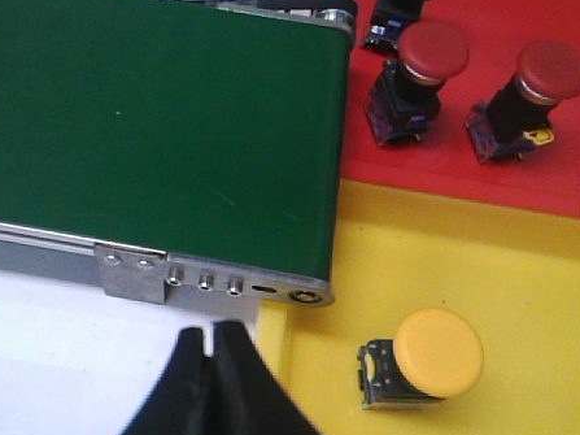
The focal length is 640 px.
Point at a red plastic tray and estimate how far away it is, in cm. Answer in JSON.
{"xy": [509, 0], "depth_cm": 46.5}
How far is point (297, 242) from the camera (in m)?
0.298
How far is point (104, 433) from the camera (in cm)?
32.4
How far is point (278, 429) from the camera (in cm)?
7.9
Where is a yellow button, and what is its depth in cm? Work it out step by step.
Pixel: (439, 355)
Opposite edges: (408, 381), (466, 323)
Size in the image = √((466 − 408)² + (381 − 323)²) = 82 px
Actual size ≈ 3.6 cm
Distance from the camera = focal length × actual size / size in the image = 640 × 3.6 / 82 = 28.1 cm
